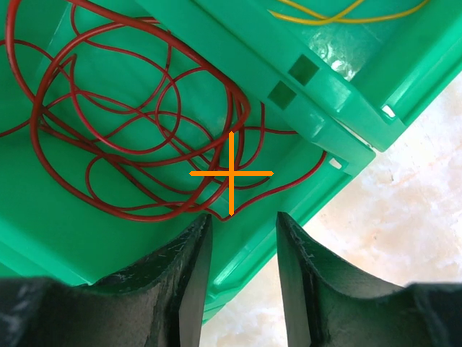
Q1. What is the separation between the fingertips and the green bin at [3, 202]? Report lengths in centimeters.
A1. 10

